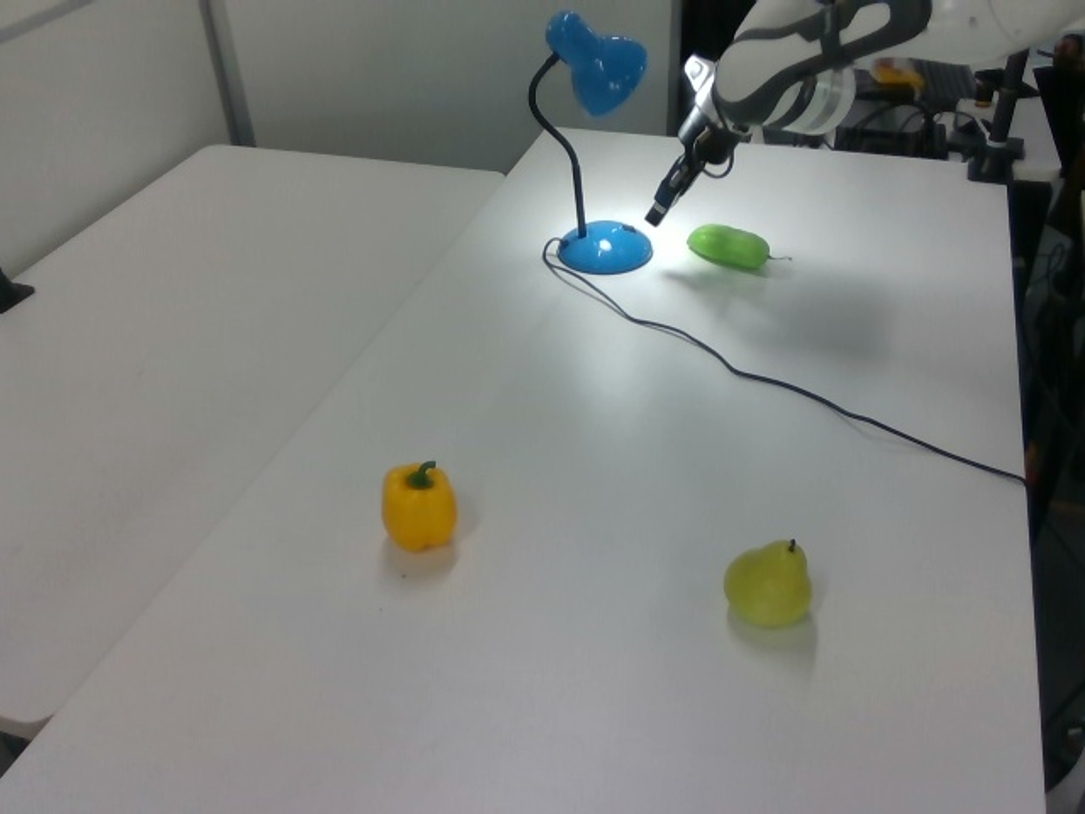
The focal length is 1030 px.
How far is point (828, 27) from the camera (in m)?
1.078
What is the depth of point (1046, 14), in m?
0.970
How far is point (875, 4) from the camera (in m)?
1.043
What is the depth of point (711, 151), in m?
1.334
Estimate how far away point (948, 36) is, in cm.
102.4
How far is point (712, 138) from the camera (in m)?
1.321
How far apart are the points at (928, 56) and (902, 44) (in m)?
0.033
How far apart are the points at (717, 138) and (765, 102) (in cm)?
18.0
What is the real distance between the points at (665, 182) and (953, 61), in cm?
39.5
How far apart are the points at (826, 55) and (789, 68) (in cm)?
4.4
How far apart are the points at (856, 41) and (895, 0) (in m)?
0.051
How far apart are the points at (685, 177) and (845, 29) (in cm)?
33.0
